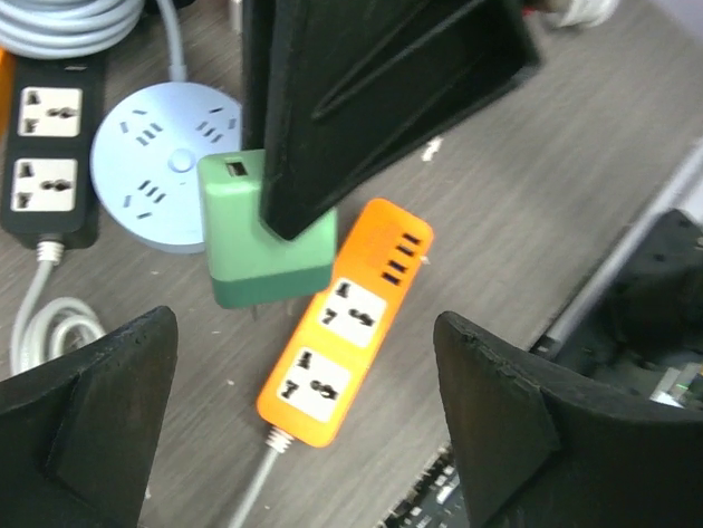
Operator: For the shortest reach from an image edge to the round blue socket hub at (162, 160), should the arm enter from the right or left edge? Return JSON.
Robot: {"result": "left"}
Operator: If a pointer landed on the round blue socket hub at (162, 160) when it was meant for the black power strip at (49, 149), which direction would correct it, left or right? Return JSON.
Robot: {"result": "left"}
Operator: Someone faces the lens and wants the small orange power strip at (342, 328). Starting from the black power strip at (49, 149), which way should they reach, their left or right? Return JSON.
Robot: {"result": "left"}
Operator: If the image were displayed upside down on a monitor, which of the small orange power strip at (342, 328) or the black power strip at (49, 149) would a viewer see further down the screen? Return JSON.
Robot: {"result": "the black power strip"}
